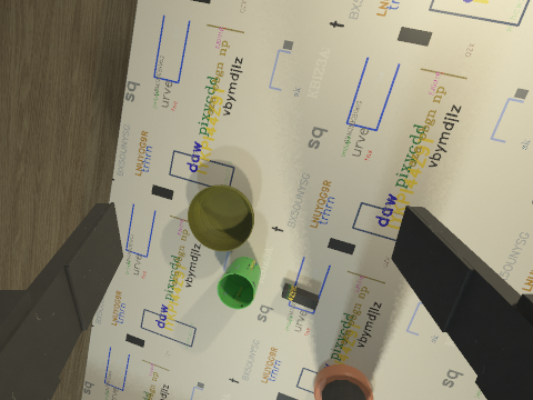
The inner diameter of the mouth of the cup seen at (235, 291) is 0.052 m.
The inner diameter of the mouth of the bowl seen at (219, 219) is 0.096 m.
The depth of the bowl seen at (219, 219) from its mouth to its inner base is 0.037 m.
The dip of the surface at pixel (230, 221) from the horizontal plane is 0 degrees.
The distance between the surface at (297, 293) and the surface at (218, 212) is 0.171 m.
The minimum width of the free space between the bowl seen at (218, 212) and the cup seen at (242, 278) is 0.025 m.
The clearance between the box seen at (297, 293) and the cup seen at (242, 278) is 0.039 m.
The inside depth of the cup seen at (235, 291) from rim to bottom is 0.061 m.
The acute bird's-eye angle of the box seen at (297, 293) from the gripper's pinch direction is 16 degrees.
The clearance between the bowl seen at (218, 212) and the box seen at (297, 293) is 0.096 m.
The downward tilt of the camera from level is 76 degrees.
